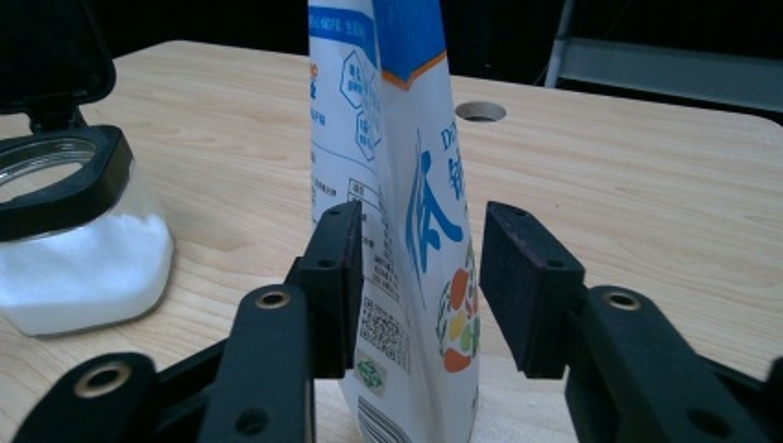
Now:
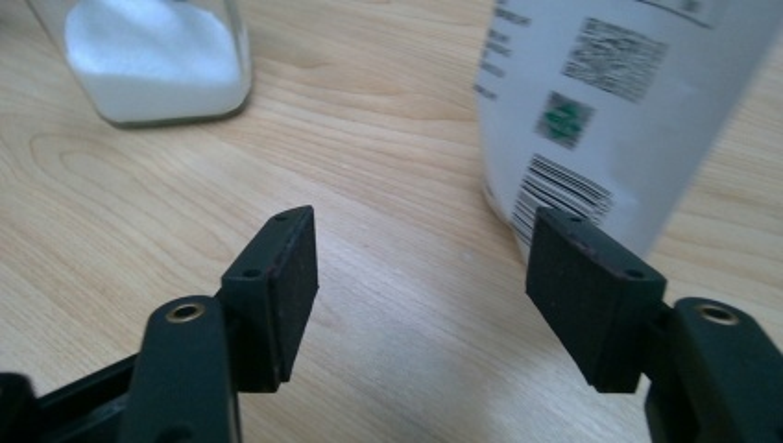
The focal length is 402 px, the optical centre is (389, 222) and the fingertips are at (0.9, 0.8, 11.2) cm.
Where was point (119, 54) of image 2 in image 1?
[33, 285]
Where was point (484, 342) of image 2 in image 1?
out of view
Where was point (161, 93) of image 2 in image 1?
[73, 311]
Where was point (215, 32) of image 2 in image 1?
[131, 241]
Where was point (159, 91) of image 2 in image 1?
[71, 310]
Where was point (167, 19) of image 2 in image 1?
[85, 239]
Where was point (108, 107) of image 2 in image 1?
[27, 326]
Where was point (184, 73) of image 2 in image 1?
[93, 290]
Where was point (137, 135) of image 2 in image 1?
[53, 345]
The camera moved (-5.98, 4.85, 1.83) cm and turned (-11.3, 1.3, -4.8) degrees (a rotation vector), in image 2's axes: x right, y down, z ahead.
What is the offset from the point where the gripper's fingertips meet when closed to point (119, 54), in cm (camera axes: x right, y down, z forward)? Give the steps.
In image 1: (33, 285)
Lens distortion: small
With the camera's turn undone = (33, 285) rotated by (11.3, -1.3, 4.8) degrees = (17, 175)
Shift in y = 175 - 54 = 121 px
Pixels from centre = 175 - 222 = -47 px
Depth = (focal length * move down - pixels from centre * move ahead) / shift = (402 * 4.85 - (-47) * 1.83) / 121 = (1949.7 - (-86.01)) / 121 = 2035.71 / 121 = 16.8 cm
Right of the camera ~ -11.4 cm
Down from the camera ~ -7.2 cm
Offset = (right, down, depth) - fingertips = (-11.4, -7.2, 16.8) - (0.9, 0.8, 11.2) = (-12.3, -8.0, 5.6) cm
Between the fingers? no
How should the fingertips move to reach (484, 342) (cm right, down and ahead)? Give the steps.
In image 1: out of view, so can't triangulate
Depth ~ 12.9 cm
Right of the camera = (x - centre x) * depth / focal length = (484 - 389) * 12.9 / 402 = 3.0 cm
Down from the camera = (y - centre y) * depth / focal length = (342 - 222) * 12.9 / 402 = 3.9 cm
Offset = (right, down, depth) - fingertips = (3.0, 3.9, 12.9) - (0.9, 0.8, 11.2) = (2.1, 3.1, 1.7) cm
Between the fingers? no
